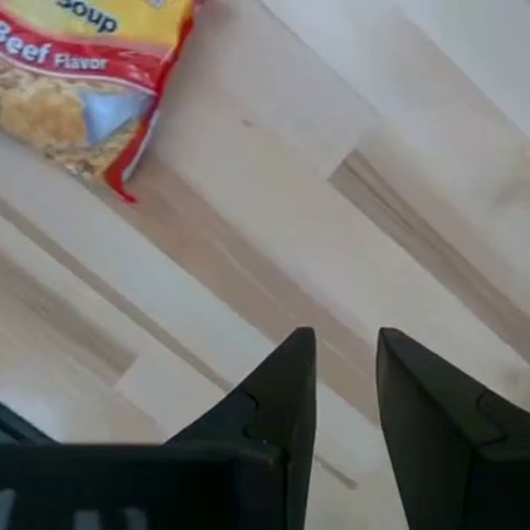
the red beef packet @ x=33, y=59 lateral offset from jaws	0.132 m left.
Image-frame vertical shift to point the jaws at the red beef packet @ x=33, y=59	Up.
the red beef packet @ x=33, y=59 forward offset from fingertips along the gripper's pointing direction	0.135 m.
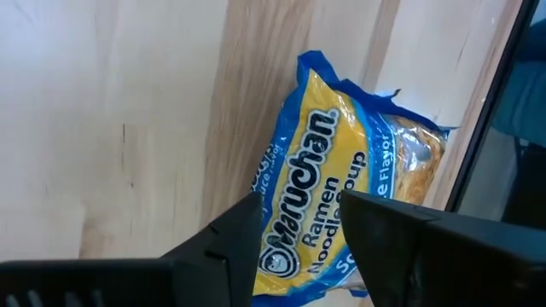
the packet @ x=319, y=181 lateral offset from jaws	0.011 m right.
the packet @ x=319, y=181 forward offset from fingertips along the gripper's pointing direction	0.028 m.
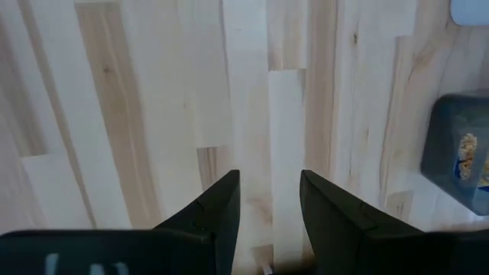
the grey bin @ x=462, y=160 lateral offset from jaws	0.250 m right.
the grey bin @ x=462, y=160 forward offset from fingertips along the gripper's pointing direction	0.172 m.
